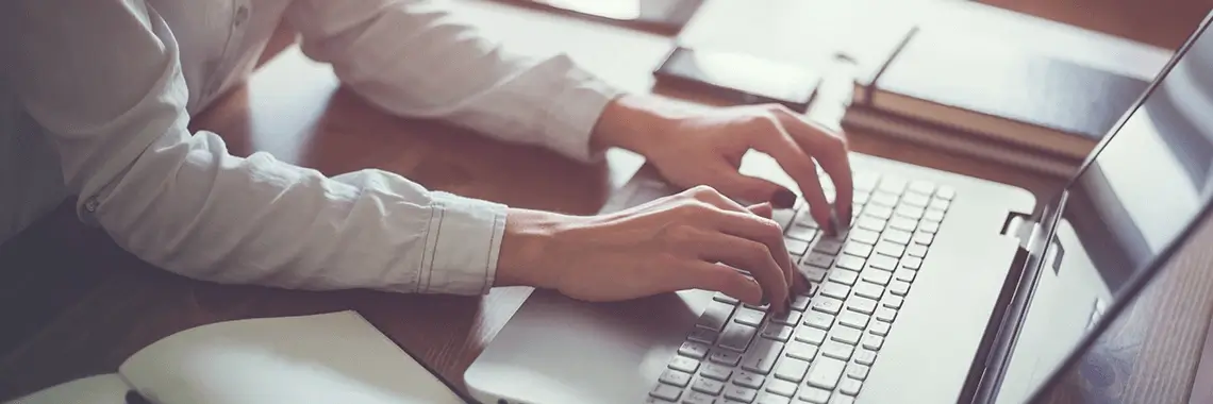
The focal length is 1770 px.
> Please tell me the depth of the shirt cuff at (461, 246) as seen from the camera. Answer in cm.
111.0
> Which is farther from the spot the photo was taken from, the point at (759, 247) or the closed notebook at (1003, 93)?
closed notebook at (1003, 93)
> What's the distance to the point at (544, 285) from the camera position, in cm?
110.8
